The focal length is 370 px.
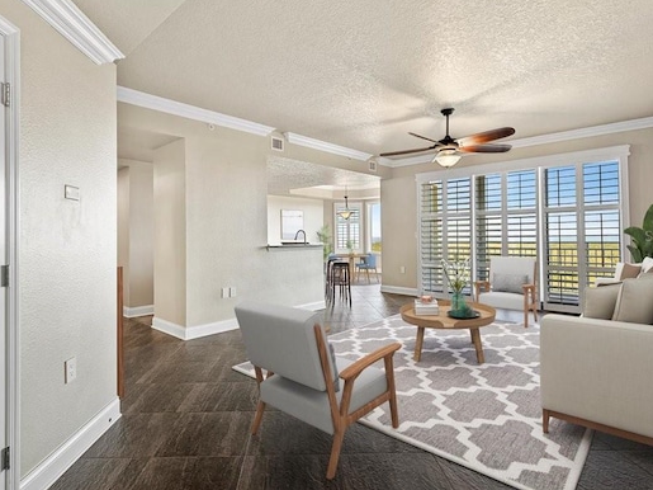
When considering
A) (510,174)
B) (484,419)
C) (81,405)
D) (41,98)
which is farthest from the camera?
(510,174)

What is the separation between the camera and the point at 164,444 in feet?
7.11

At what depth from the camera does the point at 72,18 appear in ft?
6.30

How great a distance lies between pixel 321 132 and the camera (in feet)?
17.8

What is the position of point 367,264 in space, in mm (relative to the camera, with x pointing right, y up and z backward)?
(1067, -520, -10172)

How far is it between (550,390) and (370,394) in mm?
1071

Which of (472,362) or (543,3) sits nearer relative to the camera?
(543,3)

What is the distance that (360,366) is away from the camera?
1.92 m

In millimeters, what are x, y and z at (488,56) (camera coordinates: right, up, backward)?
(1353, 1586, -3176)

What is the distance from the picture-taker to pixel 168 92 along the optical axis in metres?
3.76

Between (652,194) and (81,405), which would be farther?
(652,194)

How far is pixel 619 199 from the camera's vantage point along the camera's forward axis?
210 inches

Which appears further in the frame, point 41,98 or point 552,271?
point 552,271

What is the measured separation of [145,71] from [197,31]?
3.11ft

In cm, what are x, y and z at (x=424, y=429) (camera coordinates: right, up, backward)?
(59, -114, -237)

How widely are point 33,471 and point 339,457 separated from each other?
4.94 ft

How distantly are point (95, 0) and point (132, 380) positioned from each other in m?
2.81

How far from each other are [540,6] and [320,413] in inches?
113

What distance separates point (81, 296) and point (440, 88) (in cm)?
366

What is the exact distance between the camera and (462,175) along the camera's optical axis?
674 cm

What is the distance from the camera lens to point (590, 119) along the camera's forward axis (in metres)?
5.11

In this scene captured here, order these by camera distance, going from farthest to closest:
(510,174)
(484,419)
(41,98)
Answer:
(510,174) > (484,419) > (41,98)

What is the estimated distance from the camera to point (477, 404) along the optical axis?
2.74 m
